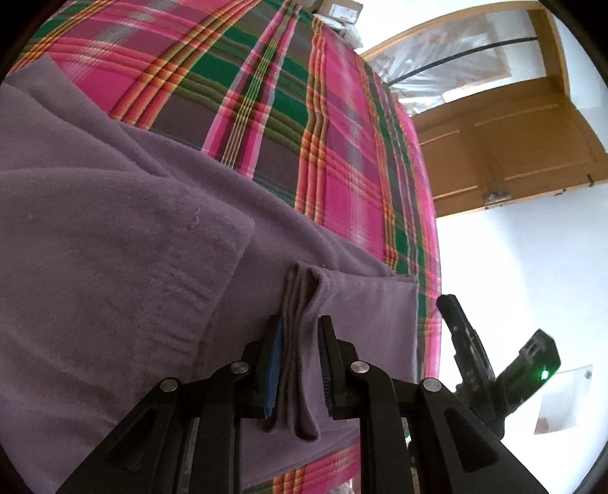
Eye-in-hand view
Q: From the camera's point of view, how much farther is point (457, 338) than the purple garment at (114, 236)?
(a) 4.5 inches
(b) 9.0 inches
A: a
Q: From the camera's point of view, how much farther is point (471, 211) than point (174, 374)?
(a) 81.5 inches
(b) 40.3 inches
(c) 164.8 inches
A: b
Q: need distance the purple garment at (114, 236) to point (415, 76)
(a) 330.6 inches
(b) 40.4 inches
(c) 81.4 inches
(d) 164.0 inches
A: c
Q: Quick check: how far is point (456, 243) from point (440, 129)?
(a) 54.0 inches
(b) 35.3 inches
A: b
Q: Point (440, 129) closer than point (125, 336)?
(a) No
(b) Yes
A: a
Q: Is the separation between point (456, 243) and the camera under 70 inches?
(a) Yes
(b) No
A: a
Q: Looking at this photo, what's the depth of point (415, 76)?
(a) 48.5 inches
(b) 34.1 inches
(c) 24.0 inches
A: a
